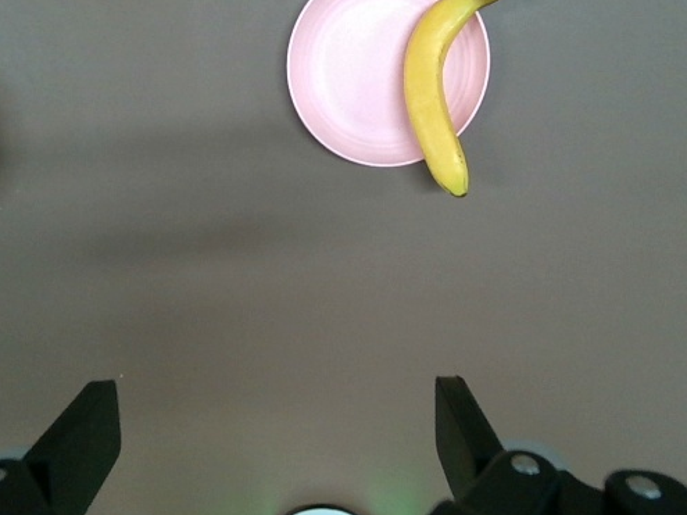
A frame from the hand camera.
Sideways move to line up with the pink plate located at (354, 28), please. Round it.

right: 6 cm

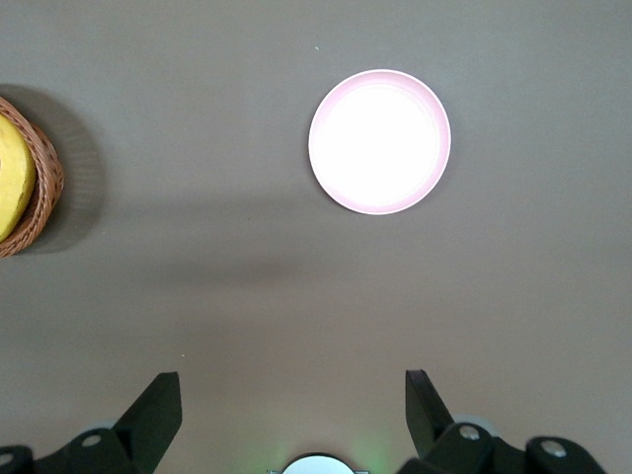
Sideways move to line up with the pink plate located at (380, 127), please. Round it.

right: 10 cm

